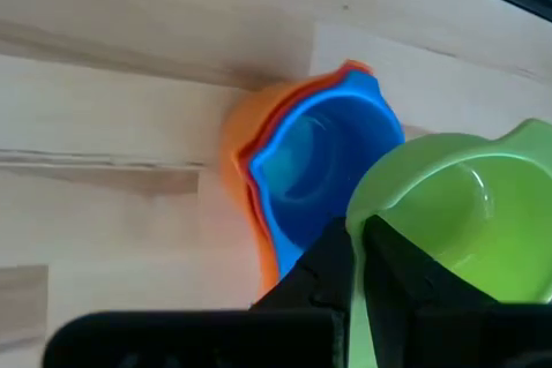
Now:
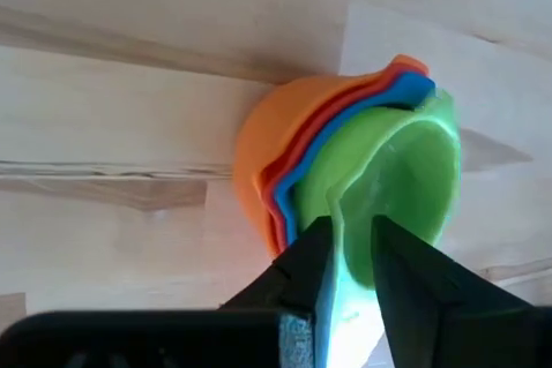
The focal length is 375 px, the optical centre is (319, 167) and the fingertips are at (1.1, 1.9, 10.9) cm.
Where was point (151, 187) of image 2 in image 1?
[152, 176]
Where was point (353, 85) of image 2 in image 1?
[310, 82]
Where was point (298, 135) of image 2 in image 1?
[267, 121]
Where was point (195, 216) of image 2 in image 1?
[189, 202]
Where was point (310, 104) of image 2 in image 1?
[275, 99]
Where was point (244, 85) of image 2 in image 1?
[226, 91]
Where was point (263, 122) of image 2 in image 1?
[241, 119]
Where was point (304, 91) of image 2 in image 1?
[273, 92]
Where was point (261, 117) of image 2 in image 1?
[239, 115]
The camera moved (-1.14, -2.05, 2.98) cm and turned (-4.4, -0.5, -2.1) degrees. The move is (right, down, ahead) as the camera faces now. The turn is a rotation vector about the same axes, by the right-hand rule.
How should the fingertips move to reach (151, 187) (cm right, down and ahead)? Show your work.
Same point in image 1: (152, 176)
Lens distortion: small
With the camera's turn undone = (152, 176) rotated by (4.4, 0.5, 2.1) degrees = (156, 141)
Parallax in y = 141 - 187 = -46 px
Pixels from centre = 141 - 167 = -26 px
Depth = (focal length · move down - pixels from centre · move ahead) / parallax = (375 · (-2.05) - (-26) · 2.98) / (-46) = (-768.75 - (-77.48)) / (-46) = -691.27 / (-46) = 15.0 cm
Right of the camera = (x - centre x) · depth / focal length = (151 - 319) · 15.0 / 375 = -6.7 cm
Down from the camera = (y - centre y) · depth / focal length = (187 - 167) · 15.0 / 375 = 0.8 cm
Offset = (right, down, depth) - fingertips = (-6.7, 0.8, 15.0) - (1.1, 1.9, 10.9) = (-7.8, -1.1, 4.1) cm
Would the fingertips close on that exact spot? no
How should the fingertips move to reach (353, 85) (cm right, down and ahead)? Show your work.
Same point in image 1: (310, 82)
Lens distortion: small
With the camera's turn undone = (310, 82) rotated by (4.4, 0.5, 2.1) degrees = (317, 51)
Parallax in x = 317 - 353 = -36 px
Pixels from centre = 317 - 319 = -2 px
Depth = (focal length · move right - pixels from centre · move ahead) / parallax = (375 · (-1.14) - (-2) · 2.98) / (-36) = (-427.5 - (-5.96)) / (-36) = -421.54 / (-36) = 11.7 cm
Right of the camera = (x - centre x) · depth / focal length = (353 - 319) · 11.7 / 375 = 1.1 cm
Down from the camera = (y - centre y) · depth / focal length = (85 - 167) · 11.7 / 375 = -2.6 cm
Offset = (right, down, depth) - fingertips = (1.1, -2.6, 11.7) - (1.1, 1.9, 10.9) = (0.0, -4.5, 0.8) cm
Would the fingertips close on that exact spot? no
